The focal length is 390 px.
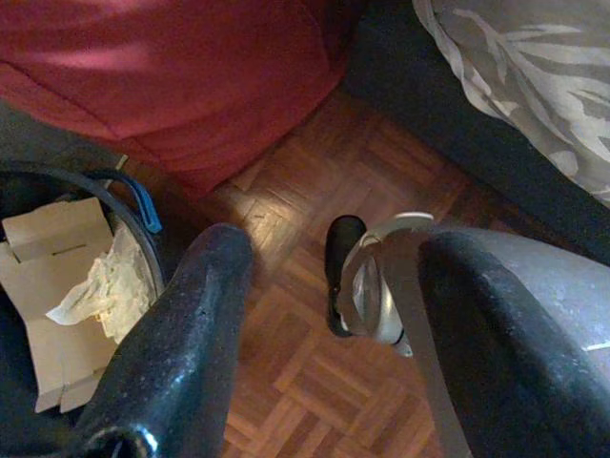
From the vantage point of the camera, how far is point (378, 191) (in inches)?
25.50

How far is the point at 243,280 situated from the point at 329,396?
2.093ft

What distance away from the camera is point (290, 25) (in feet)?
1.295

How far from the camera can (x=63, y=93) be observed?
10.85 inches

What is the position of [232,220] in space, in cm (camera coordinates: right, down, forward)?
(-12.4, -1.6, 65.4)

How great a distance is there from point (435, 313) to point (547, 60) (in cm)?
30.3

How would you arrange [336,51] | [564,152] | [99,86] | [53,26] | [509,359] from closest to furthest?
[509,359] → [53,26] → [99,86] → [564,152] → [336,51]

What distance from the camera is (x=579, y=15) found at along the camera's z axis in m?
0.261

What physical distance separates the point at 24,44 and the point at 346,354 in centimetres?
58.9

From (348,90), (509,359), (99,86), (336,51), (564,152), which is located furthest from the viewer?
(348,90)

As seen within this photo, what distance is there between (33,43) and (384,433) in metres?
0.701

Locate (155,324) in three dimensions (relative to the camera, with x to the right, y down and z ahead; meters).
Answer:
(-0.024, 0.015, 0.062)

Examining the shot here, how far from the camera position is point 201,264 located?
0.077 m

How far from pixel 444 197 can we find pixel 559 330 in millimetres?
619

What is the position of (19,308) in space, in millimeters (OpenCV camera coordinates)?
(-363, 100, 486)

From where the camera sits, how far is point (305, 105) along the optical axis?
571 mm

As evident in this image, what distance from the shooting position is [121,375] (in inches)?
2.22

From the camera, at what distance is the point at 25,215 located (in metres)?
0.448

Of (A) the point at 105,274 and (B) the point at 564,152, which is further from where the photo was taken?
(A) the point at 105,274

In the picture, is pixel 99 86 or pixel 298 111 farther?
pixel 298 111

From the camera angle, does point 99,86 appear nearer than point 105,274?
Yes

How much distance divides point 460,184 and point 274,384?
18.44 inches

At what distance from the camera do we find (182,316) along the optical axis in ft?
0.209
